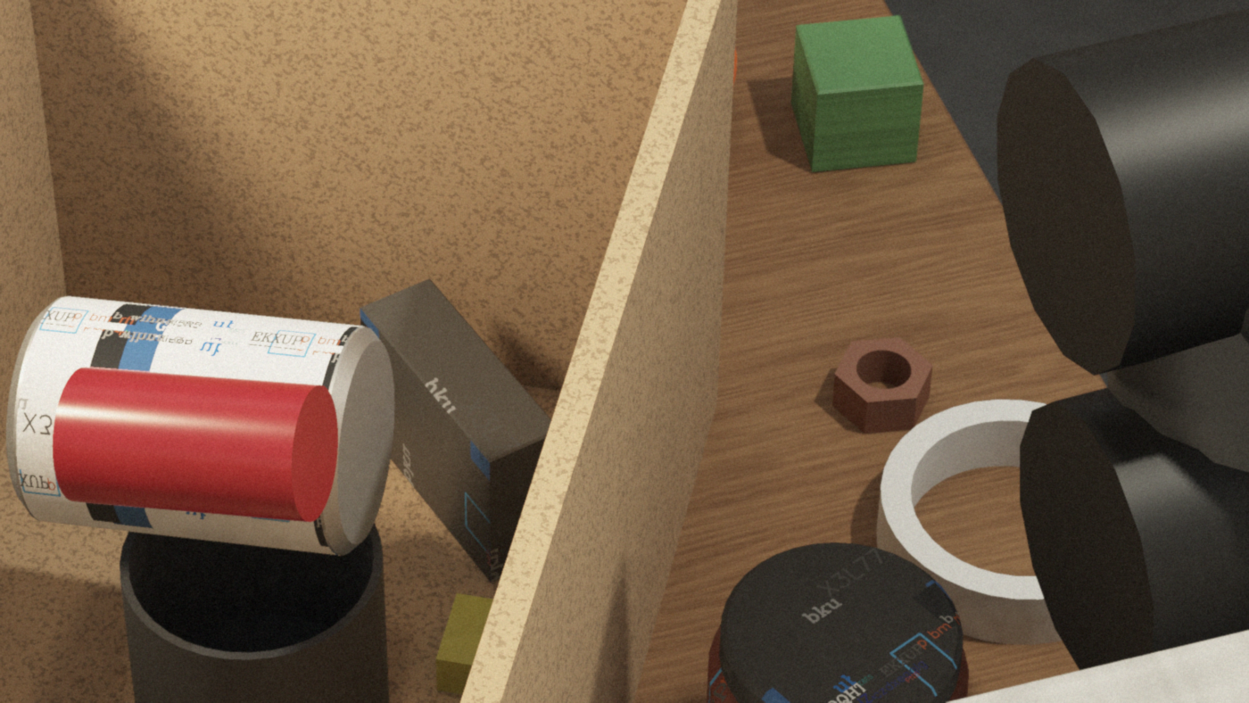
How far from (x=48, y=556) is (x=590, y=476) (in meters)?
0.30

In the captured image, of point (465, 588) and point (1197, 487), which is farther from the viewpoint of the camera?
point (465, 588)

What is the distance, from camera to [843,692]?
1.13m

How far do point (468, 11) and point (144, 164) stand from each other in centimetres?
15.5

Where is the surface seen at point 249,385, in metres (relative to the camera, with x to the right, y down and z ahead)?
(-0.114, 0.010, 1.113)

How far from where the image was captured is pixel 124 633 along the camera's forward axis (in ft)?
4.19

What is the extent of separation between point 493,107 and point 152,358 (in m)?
0.18

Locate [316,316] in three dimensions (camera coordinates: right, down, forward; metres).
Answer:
(-0.115, -0.013, 1.365)

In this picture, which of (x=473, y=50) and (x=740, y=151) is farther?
(x=740, y=151)

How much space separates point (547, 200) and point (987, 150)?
1.40m

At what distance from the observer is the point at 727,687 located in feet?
3.79

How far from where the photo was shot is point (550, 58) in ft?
4.11

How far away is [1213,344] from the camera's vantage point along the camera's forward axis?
1.03 m

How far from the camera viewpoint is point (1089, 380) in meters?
1.38

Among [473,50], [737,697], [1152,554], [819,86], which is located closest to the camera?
[1152,554]

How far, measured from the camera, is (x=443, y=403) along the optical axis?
1270 millimetres

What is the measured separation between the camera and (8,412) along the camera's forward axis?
116.6cm
